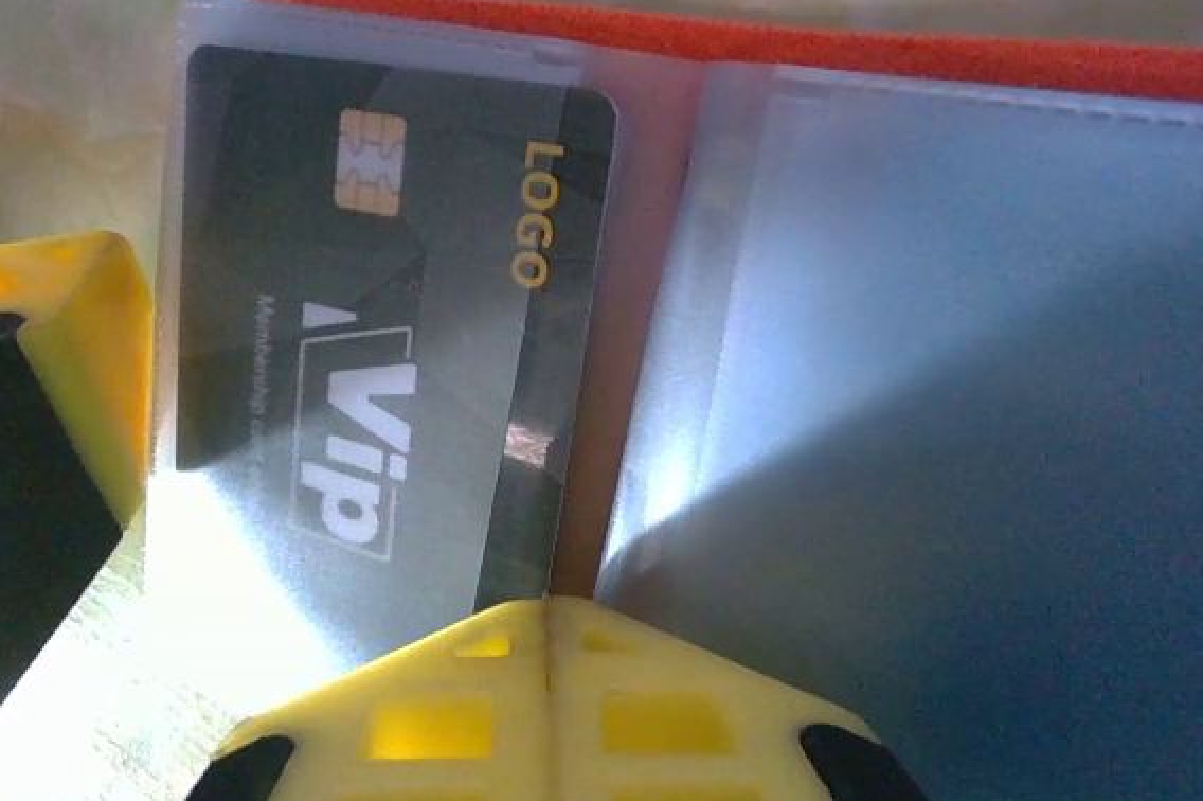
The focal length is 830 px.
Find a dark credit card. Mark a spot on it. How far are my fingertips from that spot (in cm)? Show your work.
Where the fingertips would meet: at (546, 642), depth ≈ 9.3 cm
Dark credit card: at (390, 223), depth ≈ 9.4 cm
Forward = object depth − fingertip depth = 9.4 − 9.3 = 0.1 cm
Right of the fingertips ≈ -1.8 cm
Down from the fingertips ≈ -4.7 cm
Distance = √(forward² + right² + down²) = √(0.1² + (-1.8)² + (-4.7)²) = 5.0 cm
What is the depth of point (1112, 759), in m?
0.073
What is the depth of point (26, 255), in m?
0.108
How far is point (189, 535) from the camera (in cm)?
11.6
